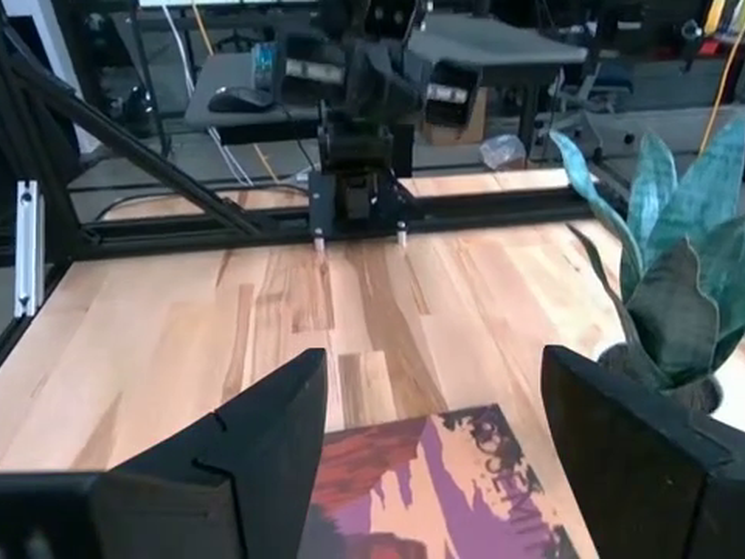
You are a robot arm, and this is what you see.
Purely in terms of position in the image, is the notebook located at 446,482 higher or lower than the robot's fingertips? In the image, the notebook located at 446,482 appears lower than the robot's fingertips.
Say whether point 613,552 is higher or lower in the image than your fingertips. Point 613,552 is lower in the image.
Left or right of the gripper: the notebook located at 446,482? Hmm, right.
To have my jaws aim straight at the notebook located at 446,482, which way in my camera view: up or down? Down, as the camera sees it.
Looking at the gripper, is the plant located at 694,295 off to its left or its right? Right, I think.
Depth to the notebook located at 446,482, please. The camera is 35.8 cm from the notebook located at 446,482.
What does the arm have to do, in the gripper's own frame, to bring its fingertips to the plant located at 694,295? In the end effector's own frame, reaching the plant located at 694,295 takes a move of 13.7 cm to the right, 3.8 cm down and 13.1 cm forward.
